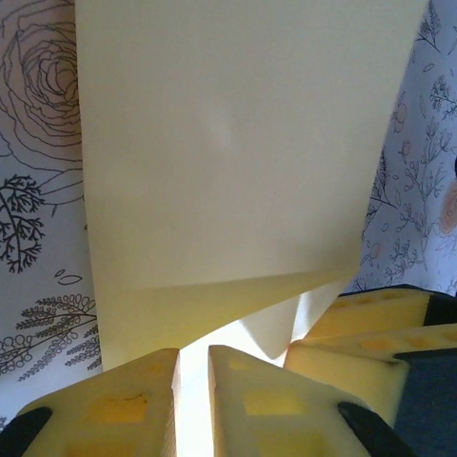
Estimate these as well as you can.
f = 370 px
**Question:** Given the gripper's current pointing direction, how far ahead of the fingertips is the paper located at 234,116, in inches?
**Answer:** 1.9 inches

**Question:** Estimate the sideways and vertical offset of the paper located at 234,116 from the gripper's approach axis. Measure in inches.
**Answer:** 0.5 inches to the right; 2.1 inches up

